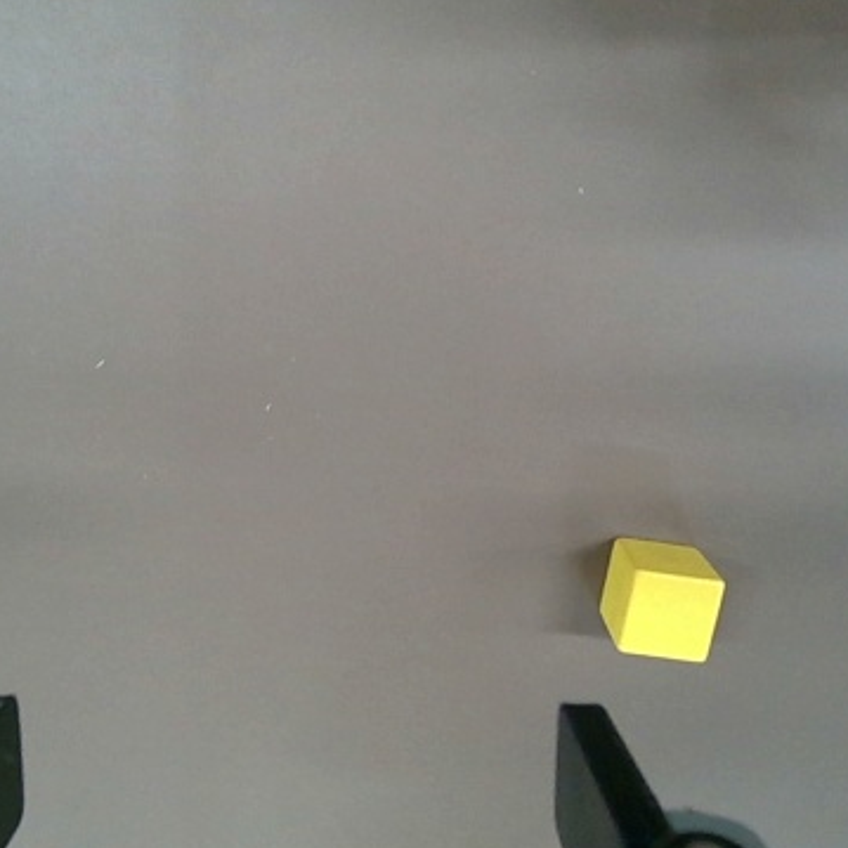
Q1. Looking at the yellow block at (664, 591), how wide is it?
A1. 6.2 cm

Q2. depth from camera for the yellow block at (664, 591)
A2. 49.1 cm

